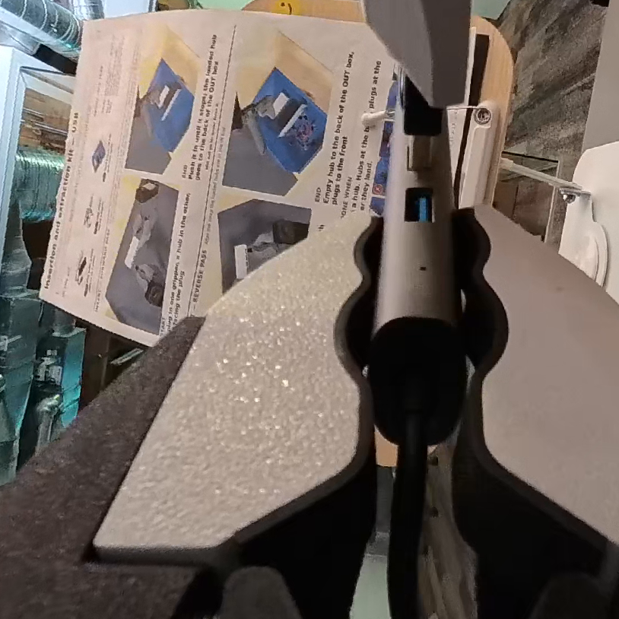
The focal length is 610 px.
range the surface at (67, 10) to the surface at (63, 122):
1087 mm
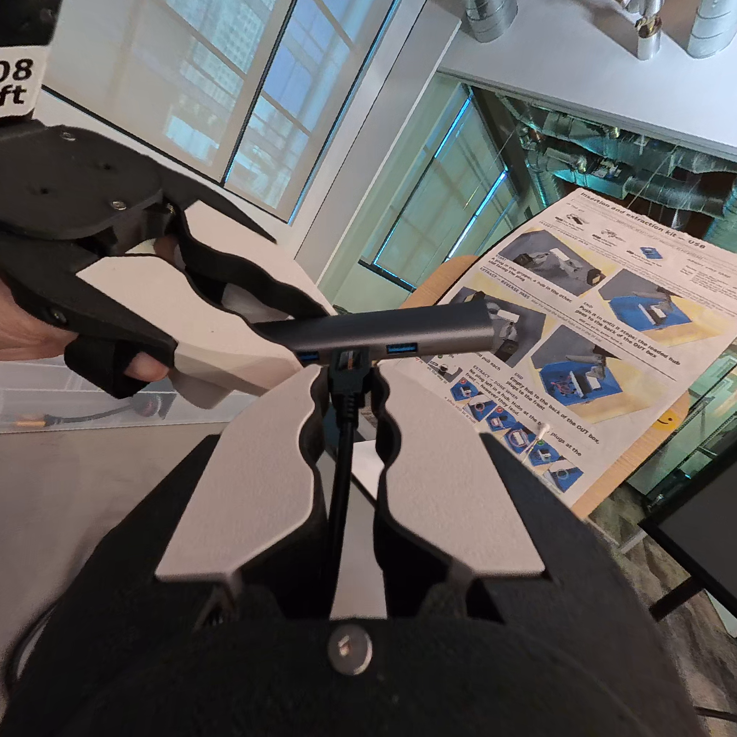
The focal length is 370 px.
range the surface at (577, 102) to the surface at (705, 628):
3880 mm
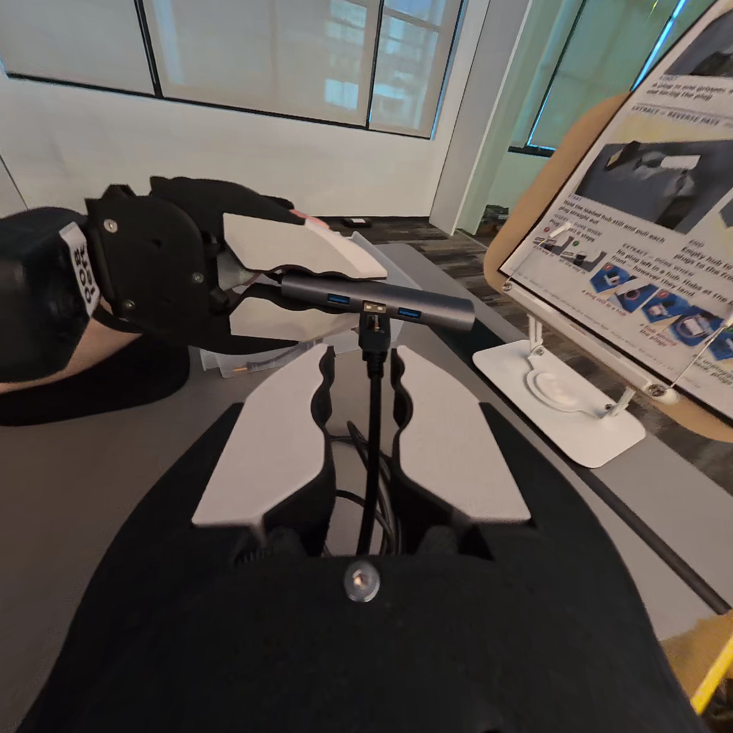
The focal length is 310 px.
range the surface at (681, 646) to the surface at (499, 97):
3489 mm
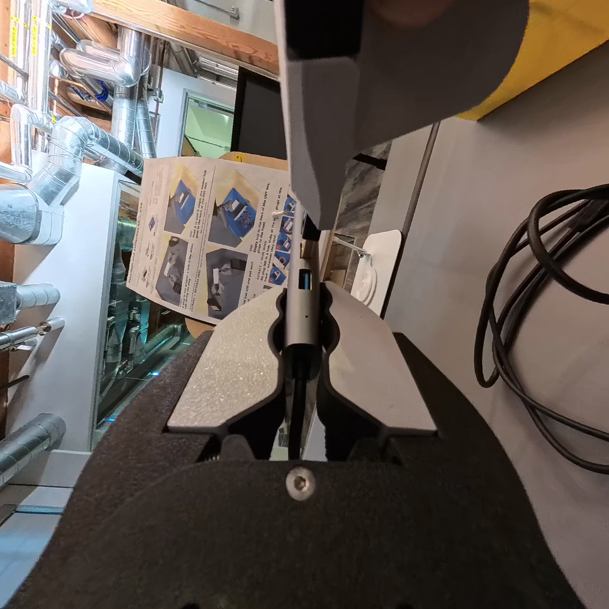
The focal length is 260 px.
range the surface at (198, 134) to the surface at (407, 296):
5580 mm
